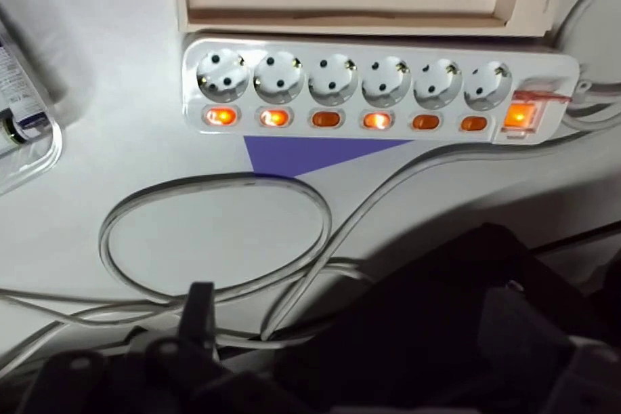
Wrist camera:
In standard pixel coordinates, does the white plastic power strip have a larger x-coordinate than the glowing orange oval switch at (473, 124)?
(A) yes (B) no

(B) no

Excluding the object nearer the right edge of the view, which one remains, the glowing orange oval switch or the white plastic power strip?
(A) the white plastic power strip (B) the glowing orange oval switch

(A) the white plastic power strip

